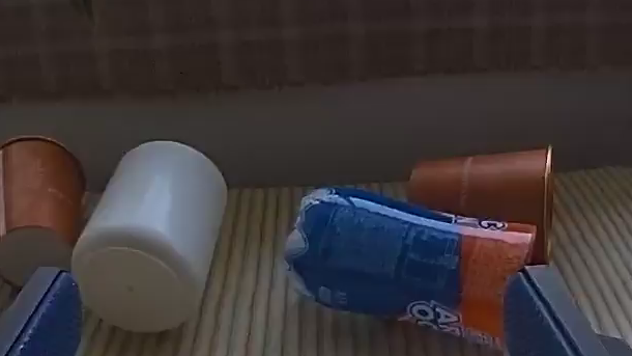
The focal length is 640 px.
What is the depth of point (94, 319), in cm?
32.6
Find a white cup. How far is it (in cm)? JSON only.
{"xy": [140, 266], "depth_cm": 29.4}
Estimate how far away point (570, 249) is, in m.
0.363
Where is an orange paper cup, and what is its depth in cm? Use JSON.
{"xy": [31, 182], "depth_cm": 35.5}
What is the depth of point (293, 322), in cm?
32.5
